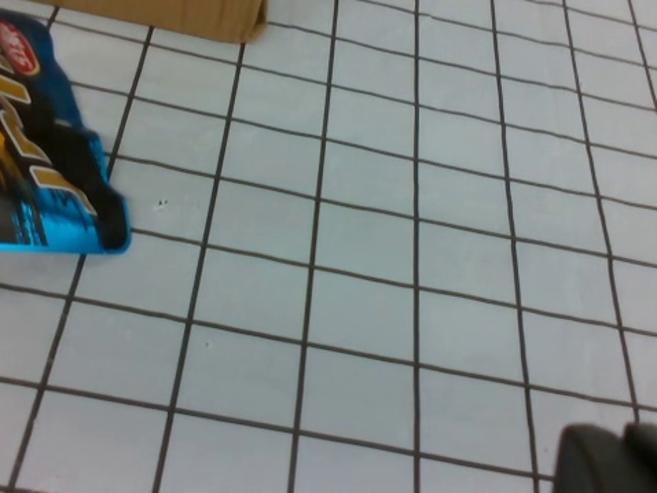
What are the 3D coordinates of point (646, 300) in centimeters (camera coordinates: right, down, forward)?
(15.0, 2.6, 40.5)

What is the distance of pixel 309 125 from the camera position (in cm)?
42.1

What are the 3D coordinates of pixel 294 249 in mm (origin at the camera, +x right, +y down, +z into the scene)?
(-15, 1, 372)

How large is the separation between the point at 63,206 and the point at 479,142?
221 mm

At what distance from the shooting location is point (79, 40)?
41.6 centimetres

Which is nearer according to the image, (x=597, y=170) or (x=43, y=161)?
(x=43, y=161)

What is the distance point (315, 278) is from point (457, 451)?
9.4cm

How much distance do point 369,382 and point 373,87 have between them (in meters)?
0.179

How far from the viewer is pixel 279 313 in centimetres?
35.0

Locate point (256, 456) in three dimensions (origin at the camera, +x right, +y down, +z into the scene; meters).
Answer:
(-0.027, 0.079, 0.310)

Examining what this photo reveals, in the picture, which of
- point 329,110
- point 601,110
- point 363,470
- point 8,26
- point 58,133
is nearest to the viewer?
point 363,470

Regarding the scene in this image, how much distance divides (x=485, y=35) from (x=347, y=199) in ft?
0.555

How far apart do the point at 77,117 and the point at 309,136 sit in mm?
112

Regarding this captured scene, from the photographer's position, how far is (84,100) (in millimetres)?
393

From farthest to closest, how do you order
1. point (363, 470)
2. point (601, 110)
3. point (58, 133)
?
point (601, 110), point (58, 133), point (363, 470)

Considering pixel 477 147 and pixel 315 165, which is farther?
pixel 477 147

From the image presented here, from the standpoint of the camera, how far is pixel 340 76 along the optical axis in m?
0.449

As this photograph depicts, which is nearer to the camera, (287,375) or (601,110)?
(287,375)

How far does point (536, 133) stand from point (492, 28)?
8.6 centimetres

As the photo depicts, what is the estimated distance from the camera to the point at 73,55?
40.9cm

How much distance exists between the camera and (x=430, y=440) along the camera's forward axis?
33.2 centimetres

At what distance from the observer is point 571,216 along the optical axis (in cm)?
42.7

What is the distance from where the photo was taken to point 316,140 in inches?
16.37
